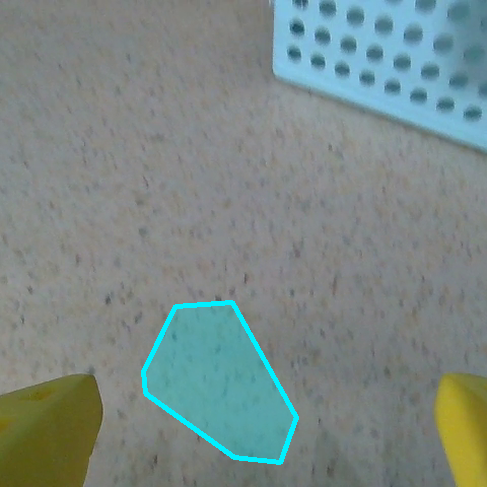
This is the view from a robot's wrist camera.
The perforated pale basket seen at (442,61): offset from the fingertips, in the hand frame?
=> Head 87 mm right, 69 mm up and 146 mm forward.
